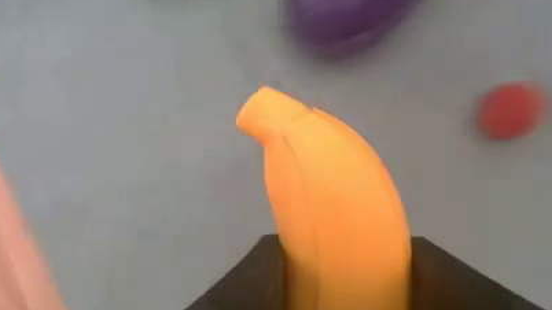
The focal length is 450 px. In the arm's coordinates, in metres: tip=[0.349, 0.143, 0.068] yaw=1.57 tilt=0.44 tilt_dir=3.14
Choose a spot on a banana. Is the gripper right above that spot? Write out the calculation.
Banana: pixel (335, 203)
Going straight down, the gripper lands at: (354, 258)
Offset right in the image ≈ -0.005 m
Offset up in the image ≈ 0.013 m
Image right, in the arm's axes = (cos(yaw), sin(yaw)) = (cos(1.57), sin(1.57)) = (0.001, 1.000)
Image up, in the arm's axes = (-sin(yaw), cos(yaw)) = (-1.000, 0.001)
Move = offset right × image right + offset up × image up = -0.005 × (0.001, 1.000) + 0.013 × (-1.000, 0.001) = (-0.013, -0.005) m
Goal = tip + move = (0.349, 0.143) + (-0.013, -0.005) = (0.336, 0.138) m
Distance to move = √((-0.013)² + (-0.005)²) = 0.014 m
Lined up (within 0.02 m)? 0.014 < 0.02, so yes
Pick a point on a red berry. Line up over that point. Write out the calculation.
Red berry: pixel (512, 110)
Going straight down, the gripper lands at: (354, 258)
Offset right in the image ≈ 0.067 m
Offset up in the image ≈ 0.052 m
Image right, in the arm's axes = (cos(yaw), sin(yaw)) = (cos(1.57), sin(1.57)) = (0.001, 1.000)
Image up, in the arm's axes = (-sin(yaw), cos(yaw)) = (-1.000, 0.001)
Move = offset right × image right + offset up × image up = 0.067 × (0.001, 1.000) + 0.052 × (-1.000, 0.001) = (-0.052, 0.067) m
Goal = tip + move = (0.349, 0.143) + (-0.052, 0.067) = (0.297, 0.210) m
Distance to move = √((-0.052)² + 0.067²) = 0.085 m
Lined up to begin with (within 0.02 m)? 0.085 ≥ 0.02, so no
